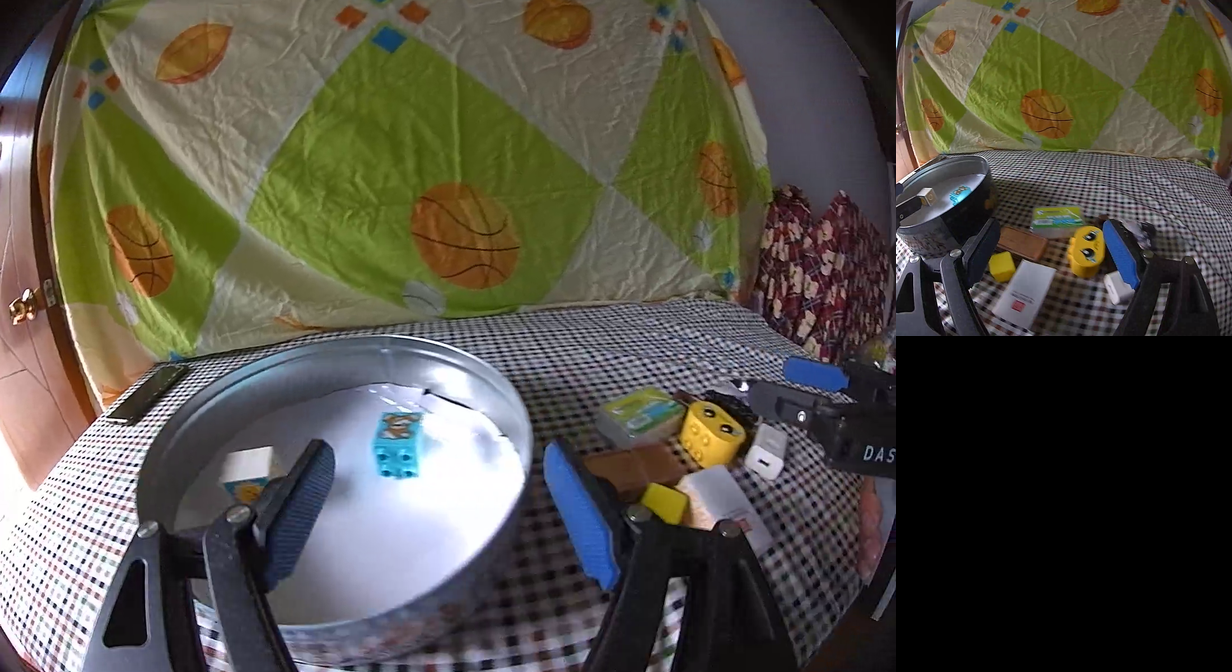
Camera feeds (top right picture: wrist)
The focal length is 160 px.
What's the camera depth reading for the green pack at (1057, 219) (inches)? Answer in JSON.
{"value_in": 8.6}
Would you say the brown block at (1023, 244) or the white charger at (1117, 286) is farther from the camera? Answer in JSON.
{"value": "brown block"}
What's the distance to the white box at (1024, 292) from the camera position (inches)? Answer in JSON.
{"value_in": 4.7}
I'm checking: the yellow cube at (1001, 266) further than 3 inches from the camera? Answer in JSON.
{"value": true}
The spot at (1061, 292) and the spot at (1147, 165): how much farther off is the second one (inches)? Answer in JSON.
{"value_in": 10.8}
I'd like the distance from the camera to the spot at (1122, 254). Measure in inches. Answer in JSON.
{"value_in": 3.1}
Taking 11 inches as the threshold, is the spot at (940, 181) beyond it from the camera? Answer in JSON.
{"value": true}
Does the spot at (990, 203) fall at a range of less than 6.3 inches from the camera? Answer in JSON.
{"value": false}
